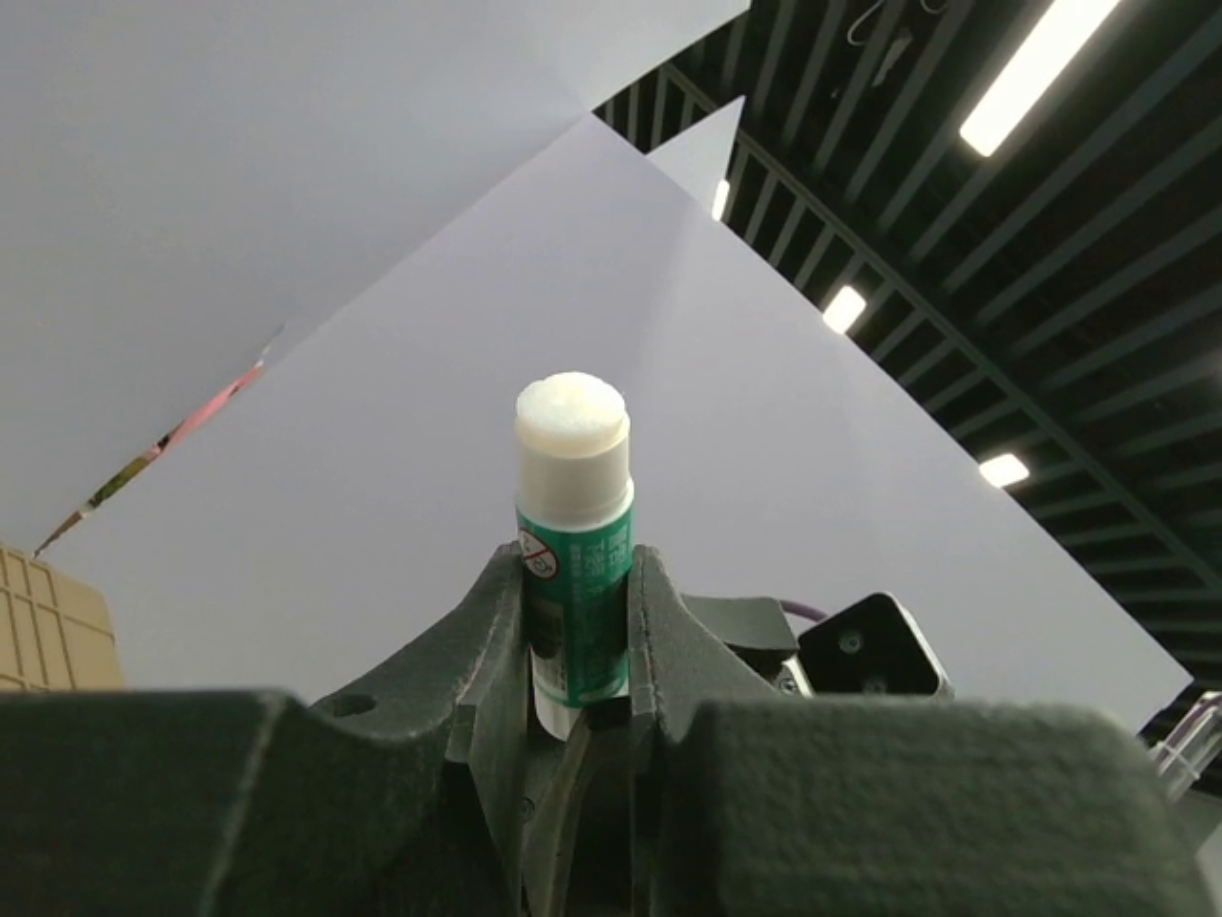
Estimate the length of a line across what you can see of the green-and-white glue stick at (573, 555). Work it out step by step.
True span ≈ 1.8 cm
Endpoints: (524, 555), (631, 555)
Apparent span = 631 − 524 = 107 px
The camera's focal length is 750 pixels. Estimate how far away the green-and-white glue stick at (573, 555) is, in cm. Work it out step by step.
Distance = focal length × true span ÷ apparent span = 750 × 1.8 ÷ 107 = 12.6 cm
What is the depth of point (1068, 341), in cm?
228.3
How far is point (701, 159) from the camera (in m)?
1.222
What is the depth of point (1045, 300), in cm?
225.7
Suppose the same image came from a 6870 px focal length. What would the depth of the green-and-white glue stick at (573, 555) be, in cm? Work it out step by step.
Distance = focal length × true span ÷ apparent span = 6870 × 1.8 ÷ 107 = 115.6 cm
